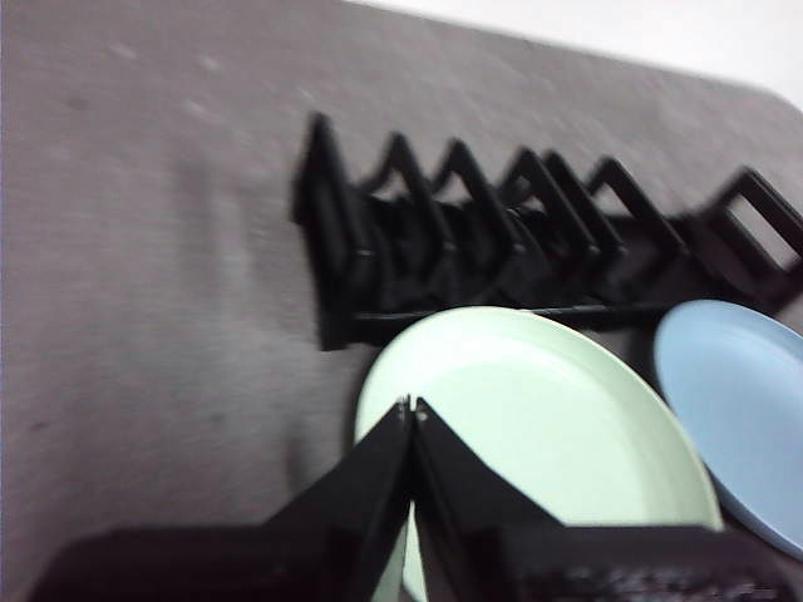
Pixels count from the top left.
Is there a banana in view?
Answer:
No, there isn't.
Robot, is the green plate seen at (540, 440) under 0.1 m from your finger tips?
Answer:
Nope.
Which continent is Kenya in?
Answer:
Kenya is in Africa.
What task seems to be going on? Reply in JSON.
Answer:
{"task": "moving plates to or from a rack"}
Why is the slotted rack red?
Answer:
The slotted rack is actually black, not red.
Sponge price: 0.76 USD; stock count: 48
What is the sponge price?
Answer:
The sponge price is 0.76 USD.
